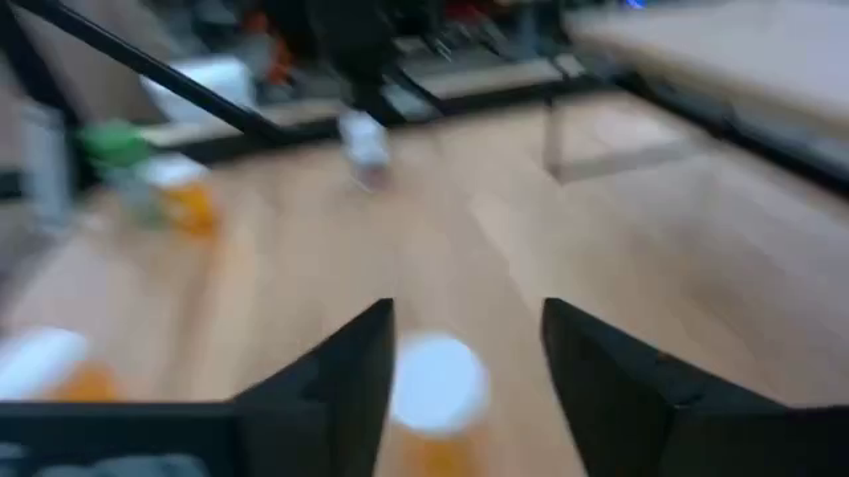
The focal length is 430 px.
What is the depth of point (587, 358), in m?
0.080
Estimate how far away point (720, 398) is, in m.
0.058
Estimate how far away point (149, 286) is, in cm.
36.4
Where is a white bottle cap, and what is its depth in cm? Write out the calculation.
Position in the image: (441, 388)
Opposite edges: (435, 435), (448, 335)
Size in pixels = √((448 - 435)² + (435 - 335)²) = 101 px
Real size ≈ 4.4 cm
Distance = focal length × real size / size in pixels = 430 × 4.4 / 101 = 18.7 cm
